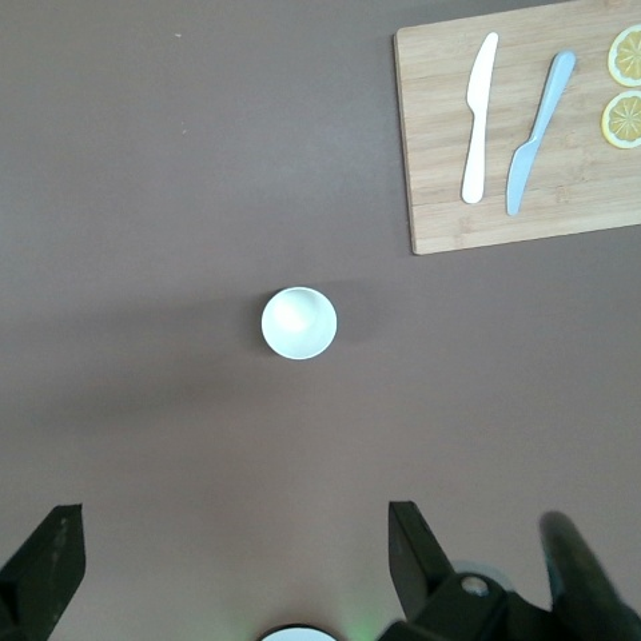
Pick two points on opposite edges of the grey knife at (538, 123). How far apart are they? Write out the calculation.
Real size: about 17.0 cm
Edges: (506, 208), (566, 51)
Apparent size = sqrt((566 - 506)^2 + (208 - 51)^2) = 168 px
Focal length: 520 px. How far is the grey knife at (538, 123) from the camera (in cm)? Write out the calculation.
Distance = focal length * real size / apparent size = 520 * 17.0 / 168 = 52.6 cm
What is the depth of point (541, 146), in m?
0.56
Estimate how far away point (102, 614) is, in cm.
69.2
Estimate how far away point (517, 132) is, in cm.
55.8
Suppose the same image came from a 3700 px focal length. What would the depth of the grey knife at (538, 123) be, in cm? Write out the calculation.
Distance = focal length * real size / apparent size = 3700 * 17.0 / 168 = 374.4 cm
